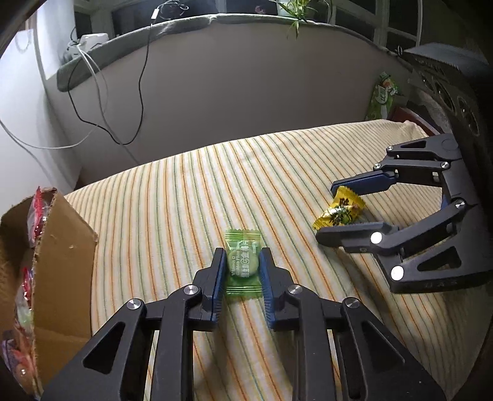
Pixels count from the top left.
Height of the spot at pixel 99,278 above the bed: 0.0 inches
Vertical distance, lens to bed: 4.9 inches
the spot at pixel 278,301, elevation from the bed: 1.5 inches
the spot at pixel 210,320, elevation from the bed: 1.7 inches
